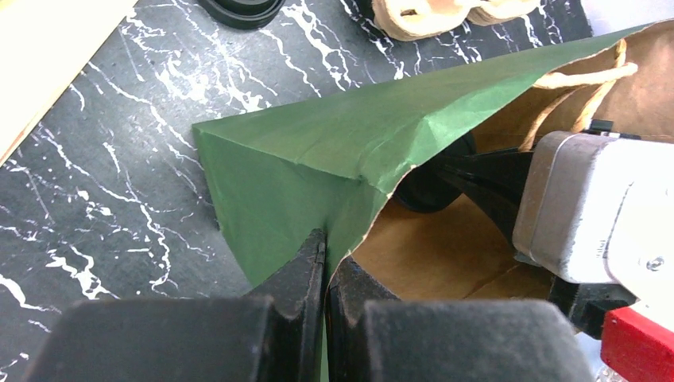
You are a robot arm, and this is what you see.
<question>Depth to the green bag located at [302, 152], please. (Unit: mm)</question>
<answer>approx. 144mm</answer>
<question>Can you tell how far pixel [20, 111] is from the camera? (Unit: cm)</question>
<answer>approx. 26.5cm</answer>
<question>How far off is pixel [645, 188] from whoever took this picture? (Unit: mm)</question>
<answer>approx. 86mm</answer>
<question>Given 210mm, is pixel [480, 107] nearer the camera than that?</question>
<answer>yes</answer>
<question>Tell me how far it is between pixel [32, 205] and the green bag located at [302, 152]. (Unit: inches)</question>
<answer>approx. 10.8in</answer>
